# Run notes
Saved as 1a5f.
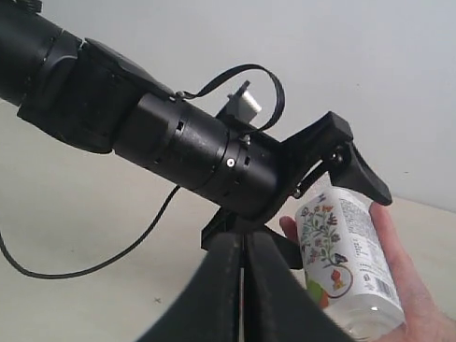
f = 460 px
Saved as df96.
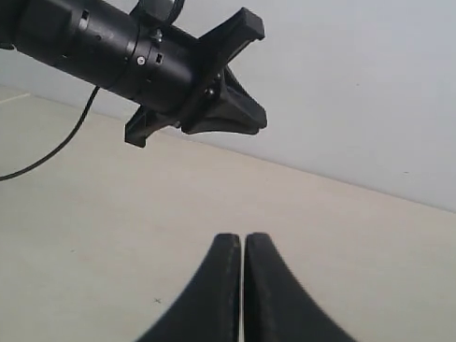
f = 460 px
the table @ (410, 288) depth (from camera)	51.8cm
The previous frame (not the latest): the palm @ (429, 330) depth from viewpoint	30.0cm
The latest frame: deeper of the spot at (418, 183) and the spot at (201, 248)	the spot at (418, 183)
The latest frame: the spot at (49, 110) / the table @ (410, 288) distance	70.9cm
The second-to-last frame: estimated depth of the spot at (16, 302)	46.5cm
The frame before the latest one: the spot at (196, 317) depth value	8.0cm
